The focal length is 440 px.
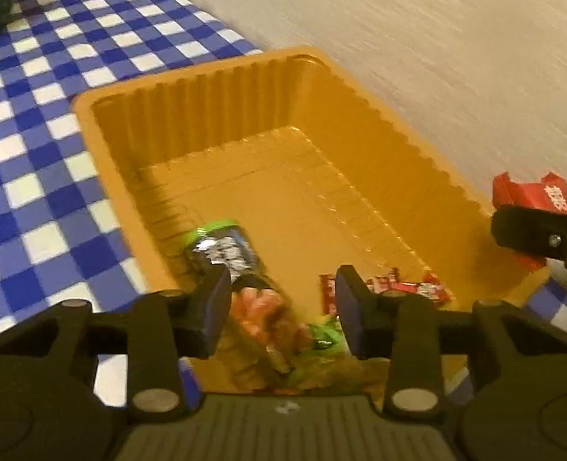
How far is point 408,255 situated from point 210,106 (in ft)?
0.616

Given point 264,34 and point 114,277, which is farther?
point 264,34

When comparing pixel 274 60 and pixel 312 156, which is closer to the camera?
pixel 274 60

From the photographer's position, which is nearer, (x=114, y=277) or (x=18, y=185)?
(x=114, y=277)

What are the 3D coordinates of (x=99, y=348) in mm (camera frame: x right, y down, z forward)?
(-41, 27, 90)

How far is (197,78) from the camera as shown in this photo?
30.9 centimetres

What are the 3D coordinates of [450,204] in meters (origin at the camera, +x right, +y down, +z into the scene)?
(0.114, -0.016, 0.287)

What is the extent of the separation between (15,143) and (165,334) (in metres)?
0.324

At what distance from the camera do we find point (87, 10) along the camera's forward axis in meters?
0.469

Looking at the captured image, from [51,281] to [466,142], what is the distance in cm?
32.7

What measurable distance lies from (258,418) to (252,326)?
181 mm

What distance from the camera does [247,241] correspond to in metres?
0.286

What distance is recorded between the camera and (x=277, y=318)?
24.2 cm

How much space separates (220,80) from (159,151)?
0.236 feet

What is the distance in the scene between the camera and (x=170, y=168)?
332 millimetres

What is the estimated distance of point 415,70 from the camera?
0.339m

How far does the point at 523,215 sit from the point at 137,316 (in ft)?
0.497

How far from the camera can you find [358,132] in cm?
33.6

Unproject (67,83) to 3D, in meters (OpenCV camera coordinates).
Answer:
(-0.213, -0.138, 0.377)

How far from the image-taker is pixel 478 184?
13.57 inches

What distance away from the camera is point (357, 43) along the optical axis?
14.51 inches

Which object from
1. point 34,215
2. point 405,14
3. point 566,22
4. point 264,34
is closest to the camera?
point 566,22

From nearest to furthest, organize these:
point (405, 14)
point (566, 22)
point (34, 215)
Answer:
point (566, 22), point (34, 215), point (405, 14)
